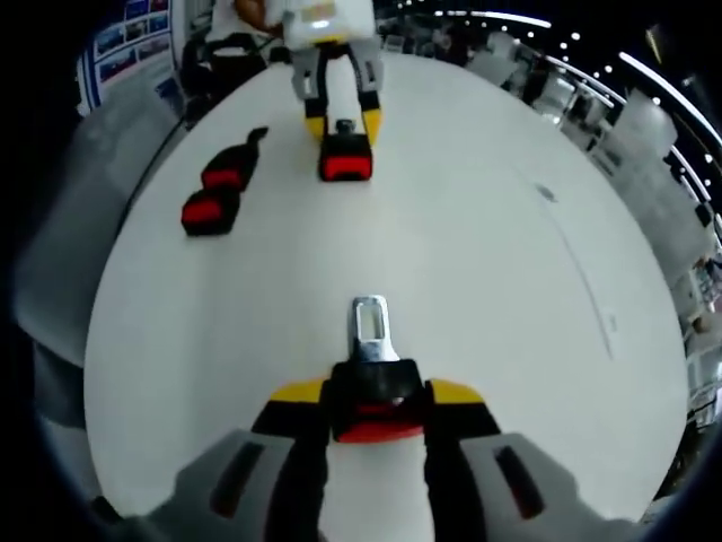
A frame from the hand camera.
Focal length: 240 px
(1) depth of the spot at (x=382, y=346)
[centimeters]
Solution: About 14 centimeters.
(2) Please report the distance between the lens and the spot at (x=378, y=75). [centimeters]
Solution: About 17 centimeters.
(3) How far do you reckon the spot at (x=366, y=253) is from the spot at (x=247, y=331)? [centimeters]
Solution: About 11 centimeters.
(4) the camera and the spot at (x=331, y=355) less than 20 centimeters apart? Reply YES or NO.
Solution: YES.
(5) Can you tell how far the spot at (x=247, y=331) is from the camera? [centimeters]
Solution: About 15 centimeters.
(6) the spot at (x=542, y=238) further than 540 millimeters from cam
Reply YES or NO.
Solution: NO.
